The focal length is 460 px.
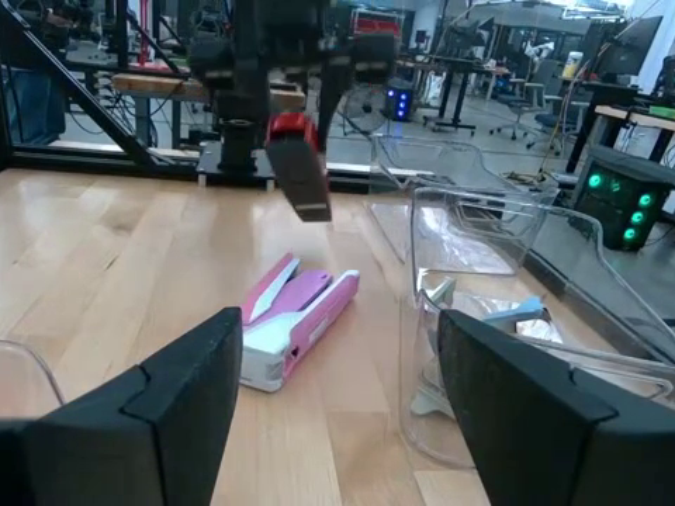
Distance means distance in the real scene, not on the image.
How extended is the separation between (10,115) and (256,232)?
0.426m

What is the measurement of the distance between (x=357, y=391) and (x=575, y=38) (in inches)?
191.76

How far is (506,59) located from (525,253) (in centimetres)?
443.5

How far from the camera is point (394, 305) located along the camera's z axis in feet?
1.486

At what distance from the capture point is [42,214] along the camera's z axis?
0.519 metres

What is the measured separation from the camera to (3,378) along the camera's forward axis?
0.286m

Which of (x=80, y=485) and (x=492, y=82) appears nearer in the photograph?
(x=80, y=485)

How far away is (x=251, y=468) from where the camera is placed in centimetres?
26.0

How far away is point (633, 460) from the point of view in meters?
0.055

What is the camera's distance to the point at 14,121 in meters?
0.648

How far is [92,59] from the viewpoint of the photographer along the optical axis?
1.846m

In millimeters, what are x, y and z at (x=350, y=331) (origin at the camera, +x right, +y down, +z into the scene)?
(11, 68, 401)

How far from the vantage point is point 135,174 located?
684mm

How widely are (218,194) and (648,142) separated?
3918 mm

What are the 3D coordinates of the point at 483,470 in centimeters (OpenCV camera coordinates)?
(2.7, 4.1, 8.8)

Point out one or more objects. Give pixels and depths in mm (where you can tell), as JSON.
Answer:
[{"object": "pink stapler", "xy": [296, 321], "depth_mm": 336}, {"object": "red stapler", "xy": [300, 166], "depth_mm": 413}, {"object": "wooden worktop", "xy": [65, 267], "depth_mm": 421}, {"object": "clear plastic bin", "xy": [494, 316]}]

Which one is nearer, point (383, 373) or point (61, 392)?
point (61, 392)

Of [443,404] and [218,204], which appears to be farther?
[218,204]
